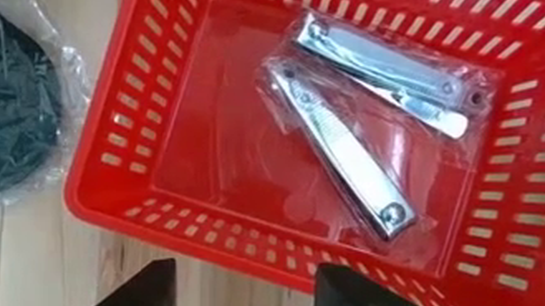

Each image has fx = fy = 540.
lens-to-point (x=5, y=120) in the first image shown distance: 22.0 centimeters
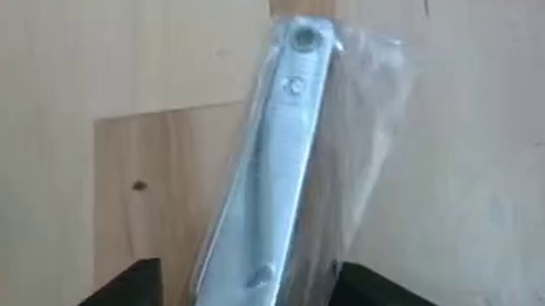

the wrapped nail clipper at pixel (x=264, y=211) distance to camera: 8.4 centimeters
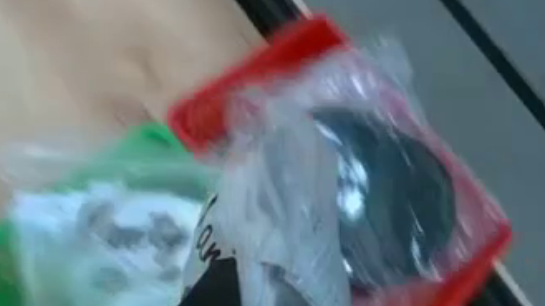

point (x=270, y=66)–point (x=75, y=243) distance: 13.5 centimeters
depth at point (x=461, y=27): 185.9 centimeters
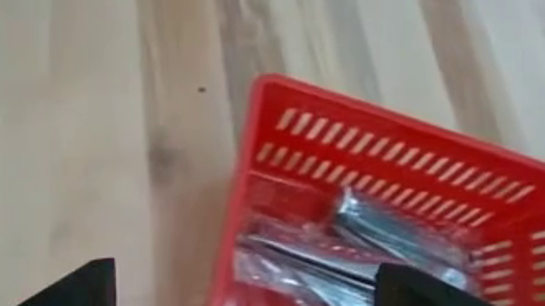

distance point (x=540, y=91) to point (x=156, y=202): 25.0 centimeters
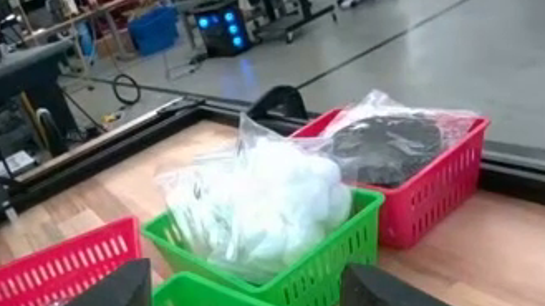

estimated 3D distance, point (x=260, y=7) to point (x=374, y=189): 498.9 centimeters
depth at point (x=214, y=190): 40.4 centimeters
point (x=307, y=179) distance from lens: 34.2 centimeters
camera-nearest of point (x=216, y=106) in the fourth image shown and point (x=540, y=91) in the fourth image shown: point (x=216, y=106) in the fourth image shown
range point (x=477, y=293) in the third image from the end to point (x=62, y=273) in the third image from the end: 23.8 centimeters
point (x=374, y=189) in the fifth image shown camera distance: 37.2 centimeters
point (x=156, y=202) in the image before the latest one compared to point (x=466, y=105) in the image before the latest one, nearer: point (x=156, y=202) in the image before the latest one
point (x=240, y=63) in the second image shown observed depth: 9.2 centimeters
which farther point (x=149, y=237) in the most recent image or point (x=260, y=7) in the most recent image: point (x=260, y=7) in the most recent image
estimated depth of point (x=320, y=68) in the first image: 21.3 centimeters
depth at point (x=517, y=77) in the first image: 21.8 centimeters
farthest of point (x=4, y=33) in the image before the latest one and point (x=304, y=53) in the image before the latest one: point (x=304, y=53) in the image before the latest one
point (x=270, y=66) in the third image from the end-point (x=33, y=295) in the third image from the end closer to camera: point (x=33, y=295) in the third image from the end
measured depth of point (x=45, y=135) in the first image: 22.0 centimeters
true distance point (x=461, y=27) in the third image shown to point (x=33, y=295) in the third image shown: 185.5 centimeters
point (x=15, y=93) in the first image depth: 22.1 centimeters
